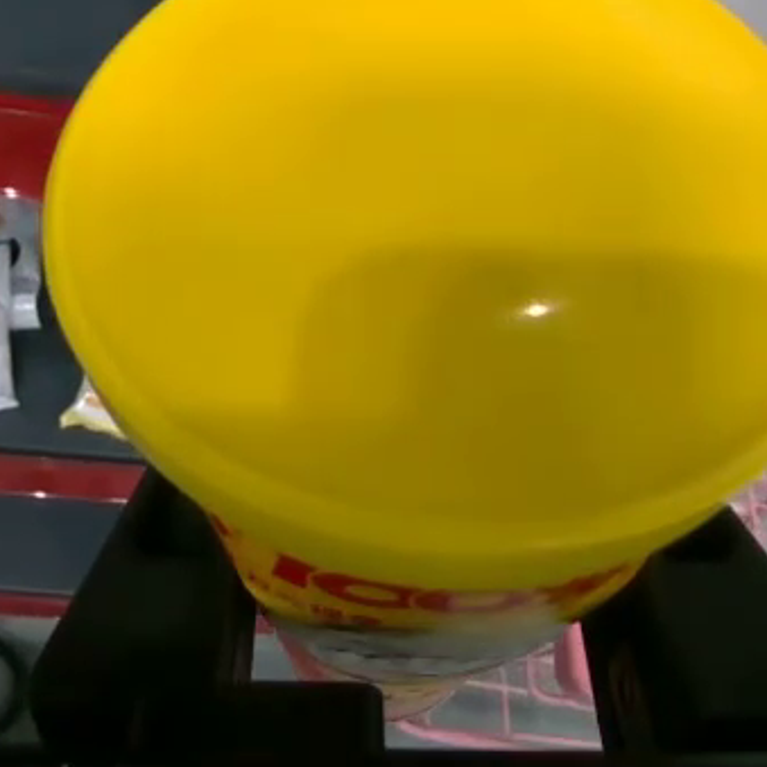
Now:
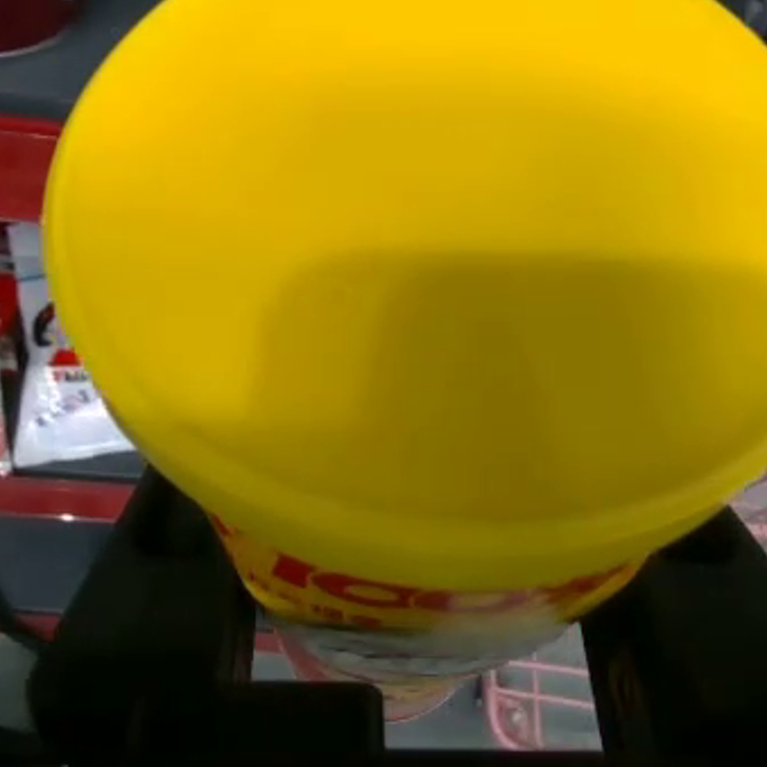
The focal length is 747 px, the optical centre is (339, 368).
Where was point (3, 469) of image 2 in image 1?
out of view
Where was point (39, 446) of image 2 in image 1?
out of view
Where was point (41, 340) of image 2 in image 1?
out of view
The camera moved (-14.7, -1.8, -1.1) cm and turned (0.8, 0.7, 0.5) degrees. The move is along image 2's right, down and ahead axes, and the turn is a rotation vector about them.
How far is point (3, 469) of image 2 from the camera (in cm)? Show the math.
In image 1: out of view, so can't triangulate
Depth ~ 62.5 cm
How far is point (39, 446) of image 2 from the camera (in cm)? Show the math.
In image 1: out of view, so can't triangulate
Depth ~ 62.9 cm
